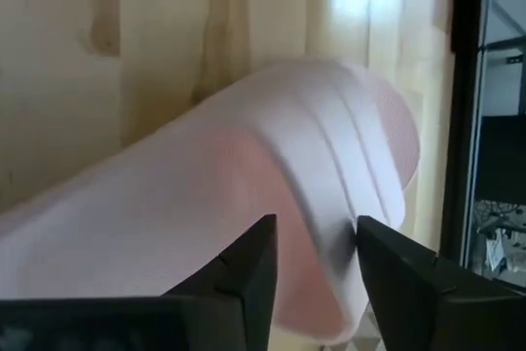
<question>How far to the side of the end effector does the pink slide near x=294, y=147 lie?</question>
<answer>Just about 1.0 centimetres to the left.</answer>
